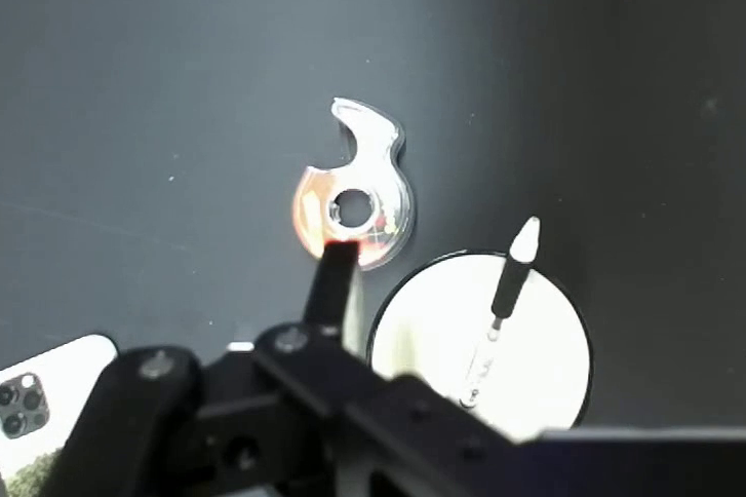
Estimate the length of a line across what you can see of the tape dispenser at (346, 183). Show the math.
Actual size ≈ 6.3 cm
Edges: (308, 167), (414, 212)
Size in the image = √((414 − 308)² + (212 − 167)²) = 115 px
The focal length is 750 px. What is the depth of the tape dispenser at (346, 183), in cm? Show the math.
Depth = focal length × actual size / size in the image = 750 × 6.3 / 115 = 41.1 cm
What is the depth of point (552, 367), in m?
0.321
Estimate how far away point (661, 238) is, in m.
0.412
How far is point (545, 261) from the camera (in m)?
0.413
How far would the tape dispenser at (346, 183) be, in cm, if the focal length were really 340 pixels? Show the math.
Depth = focal length × actual size / size in the image = 340 × 6.3 / 115 = 18.6 cm
